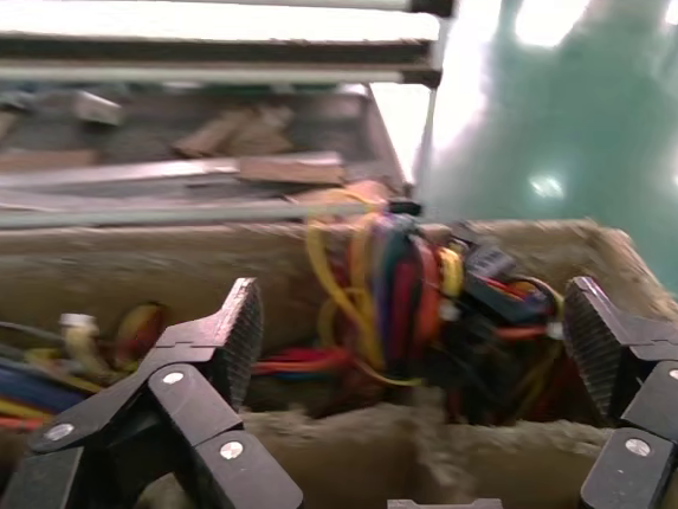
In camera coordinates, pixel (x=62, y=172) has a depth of 4 ft.
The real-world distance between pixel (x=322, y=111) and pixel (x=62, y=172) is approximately 2 ft.
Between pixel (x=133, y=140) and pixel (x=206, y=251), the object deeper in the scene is pixel (x=133, y=140).
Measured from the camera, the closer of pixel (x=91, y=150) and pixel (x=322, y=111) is pixel (x=91, y=150).
